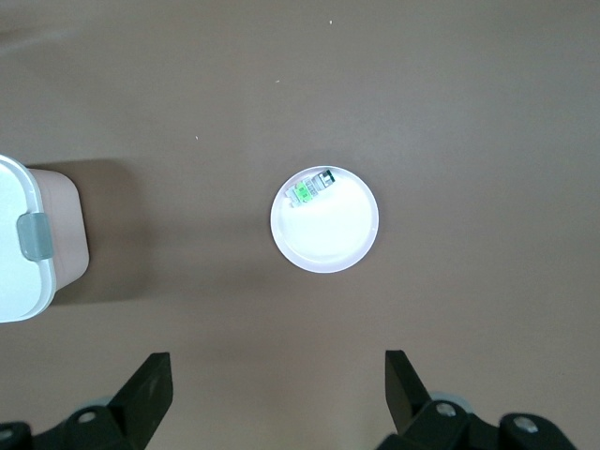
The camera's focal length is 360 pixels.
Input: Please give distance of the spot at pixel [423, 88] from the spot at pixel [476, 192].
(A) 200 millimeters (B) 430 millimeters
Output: (A) 200 millimeters
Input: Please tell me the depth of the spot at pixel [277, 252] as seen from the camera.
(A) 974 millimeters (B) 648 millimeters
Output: (B) 648 millimeters
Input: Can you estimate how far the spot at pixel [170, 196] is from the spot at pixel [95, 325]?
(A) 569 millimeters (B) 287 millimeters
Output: (B) 287 millimeters
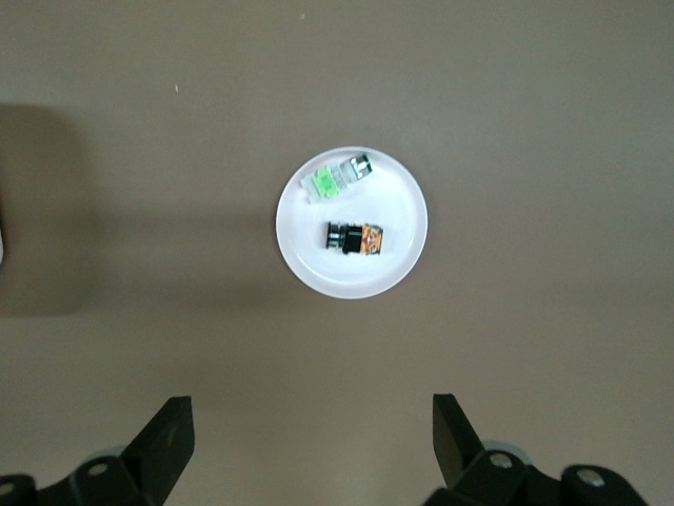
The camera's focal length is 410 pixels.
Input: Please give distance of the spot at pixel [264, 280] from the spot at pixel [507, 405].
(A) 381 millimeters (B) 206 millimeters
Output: (A) 381 millimeters
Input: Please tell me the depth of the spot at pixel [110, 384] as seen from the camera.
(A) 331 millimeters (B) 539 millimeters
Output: (B) 539 millimeters
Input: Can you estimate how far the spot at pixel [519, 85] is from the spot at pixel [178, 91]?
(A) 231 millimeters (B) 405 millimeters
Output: (B) 405 millimeters
